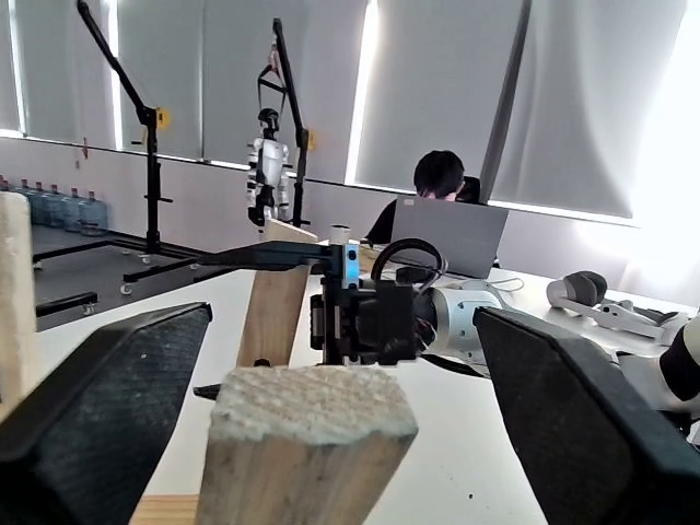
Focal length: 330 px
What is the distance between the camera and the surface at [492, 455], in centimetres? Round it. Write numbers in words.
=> thirty-six centimetres
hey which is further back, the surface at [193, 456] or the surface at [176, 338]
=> the surface at [193, 456]
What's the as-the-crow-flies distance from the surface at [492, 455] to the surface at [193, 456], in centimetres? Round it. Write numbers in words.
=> thirty-one centimetres
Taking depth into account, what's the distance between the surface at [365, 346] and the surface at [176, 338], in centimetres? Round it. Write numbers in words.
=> fourteen centimetres
